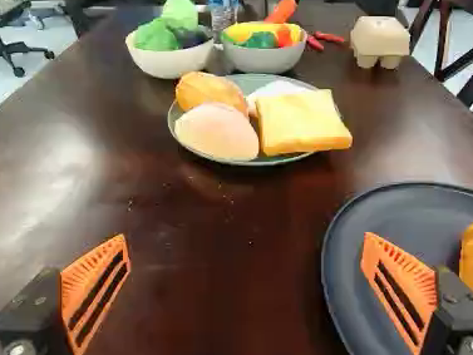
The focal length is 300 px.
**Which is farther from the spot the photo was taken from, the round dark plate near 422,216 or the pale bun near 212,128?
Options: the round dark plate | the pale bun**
the pale bun

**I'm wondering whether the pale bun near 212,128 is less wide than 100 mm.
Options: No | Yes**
Yes

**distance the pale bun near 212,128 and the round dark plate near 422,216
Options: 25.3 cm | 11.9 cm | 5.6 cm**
25.3 cm

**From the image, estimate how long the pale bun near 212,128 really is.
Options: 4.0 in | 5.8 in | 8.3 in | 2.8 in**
4.0 in

